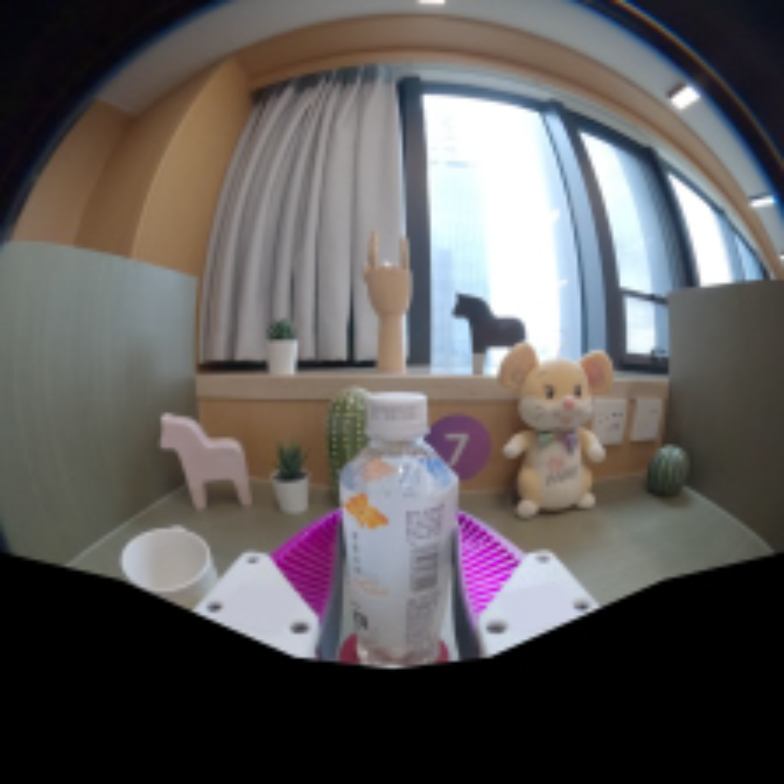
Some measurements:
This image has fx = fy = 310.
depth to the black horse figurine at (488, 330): 53.7 centimeters
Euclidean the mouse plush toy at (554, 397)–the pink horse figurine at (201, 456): 52.7 centimeters
